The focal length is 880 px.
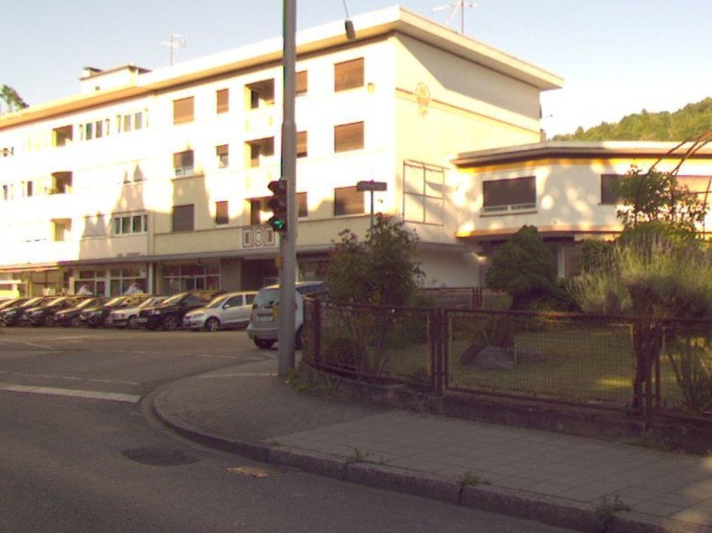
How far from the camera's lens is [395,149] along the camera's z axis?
37483 millimetres

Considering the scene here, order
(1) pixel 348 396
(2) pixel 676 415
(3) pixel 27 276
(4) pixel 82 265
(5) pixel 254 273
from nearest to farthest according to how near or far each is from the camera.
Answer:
(2) pixel 676 415 < (1) pixel 348 396 < (5) pixel 254 273 < (4) pixel 82 265 < (3) pixel 27 276

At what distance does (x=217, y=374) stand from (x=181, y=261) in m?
29.2

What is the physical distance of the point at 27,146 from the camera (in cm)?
5831

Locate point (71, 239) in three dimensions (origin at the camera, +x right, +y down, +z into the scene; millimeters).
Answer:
(-16673, -1567, 54218)

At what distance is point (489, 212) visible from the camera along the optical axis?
39163mm

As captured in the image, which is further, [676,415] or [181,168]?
[181,168]

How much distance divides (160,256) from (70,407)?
3639cm

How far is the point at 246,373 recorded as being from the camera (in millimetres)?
15686

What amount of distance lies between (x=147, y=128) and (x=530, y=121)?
20542mm

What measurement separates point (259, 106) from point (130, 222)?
10.6 metres

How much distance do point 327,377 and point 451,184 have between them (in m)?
29.6

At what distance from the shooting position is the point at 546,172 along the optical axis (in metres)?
37.4

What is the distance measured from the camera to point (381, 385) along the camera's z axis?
39.0ft

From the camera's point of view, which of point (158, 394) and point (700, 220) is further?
point (700, 220)

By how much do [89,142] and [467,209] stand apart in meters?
26.2

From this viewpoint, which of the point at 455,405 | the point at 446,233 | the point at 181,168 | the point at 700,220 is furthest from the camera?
the point at 181,168

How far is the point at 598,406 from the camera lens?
27.3 feet

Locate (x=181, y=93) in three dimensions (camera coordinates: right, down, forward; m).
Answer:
(-9.02, -8.81, 47.46)

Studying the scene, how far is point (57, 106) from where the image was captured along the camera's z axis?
53750 mm

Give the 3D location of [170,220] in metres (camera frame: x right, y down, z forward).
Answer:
(-9.64, -2.40, 47.88)

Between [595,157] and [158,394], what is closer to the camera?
[158,394]

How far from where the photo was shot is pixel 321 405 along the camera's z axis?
1100cm
